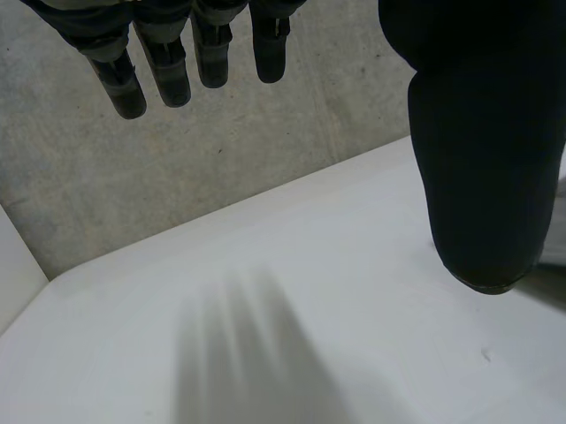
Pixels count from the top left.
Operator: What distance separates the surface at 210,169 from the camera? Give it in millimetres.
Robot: about 629 mm
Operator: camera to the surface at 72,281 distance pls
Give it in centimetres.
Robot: about 53.0 cm
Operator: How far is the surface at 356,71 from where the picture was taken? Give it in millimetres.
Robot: about 656 mm
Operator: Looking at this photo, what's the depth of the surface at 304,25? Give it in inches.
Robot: about 24.0 in
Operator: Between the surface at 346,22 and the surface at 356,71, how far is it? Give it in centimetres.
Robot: about 8.8 cm
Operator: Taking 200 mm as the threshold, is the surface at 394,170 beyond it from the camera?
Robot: yes
